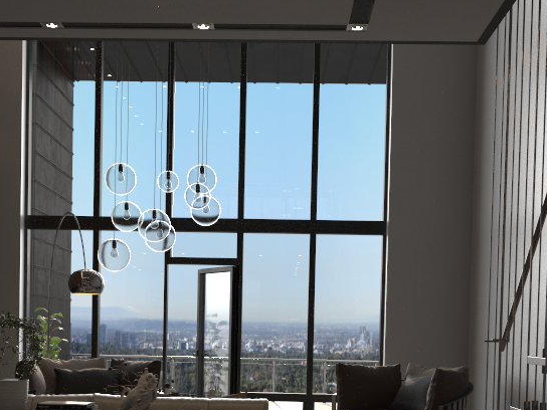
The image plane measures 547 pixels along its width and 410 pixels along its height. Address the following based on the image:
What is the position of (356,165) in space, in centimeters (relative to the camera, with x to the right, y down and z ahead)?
(98, -45, 1069)

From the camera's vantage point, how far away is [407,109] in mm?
10499

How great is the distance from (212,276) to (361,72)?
300 centimetres

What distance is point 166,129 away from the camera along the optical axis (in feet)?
35.3

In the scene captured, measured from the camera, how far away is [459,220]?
1031 centimetres

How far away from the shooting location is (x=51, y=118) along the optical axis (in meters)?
10.8

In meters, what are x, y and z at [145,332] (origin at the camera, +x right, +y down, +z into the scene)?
(-1.53, 1.51, 10.42)

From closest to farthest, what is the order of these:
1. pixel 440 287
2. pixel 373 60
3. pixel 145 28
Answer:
pixel 145 28
pixel 440 287
pixel 373 60

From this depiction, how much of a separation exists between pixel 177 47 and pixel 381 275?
3.63m

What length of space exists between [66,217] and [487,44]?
5126 mm

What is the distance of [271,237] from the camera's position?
10571 millimetres

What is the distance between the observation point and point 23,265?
410 inches

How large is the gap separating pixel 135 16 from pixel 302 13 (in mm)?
781

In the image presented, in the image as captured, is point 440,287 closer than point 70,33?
No

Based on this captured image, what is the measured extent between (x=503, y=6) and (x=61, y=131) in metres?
7.51

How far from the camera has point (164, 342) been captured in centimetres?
1030

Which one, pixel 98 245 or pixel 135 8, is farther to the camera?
pixel 98 245

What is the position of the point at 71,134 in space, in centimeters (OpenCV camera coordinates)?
(-241, -83, 1077)

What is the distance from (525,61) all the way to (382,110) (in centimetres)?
254

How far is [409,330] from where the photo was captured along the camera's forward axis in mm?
10136

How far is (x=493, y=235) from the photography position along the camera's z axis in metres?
9.24

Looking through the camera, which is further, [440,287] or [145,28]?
[440,287]

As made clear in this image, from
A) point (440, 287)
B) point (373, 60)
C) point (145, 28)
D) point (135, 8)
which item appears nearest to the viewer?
point (135, 8)
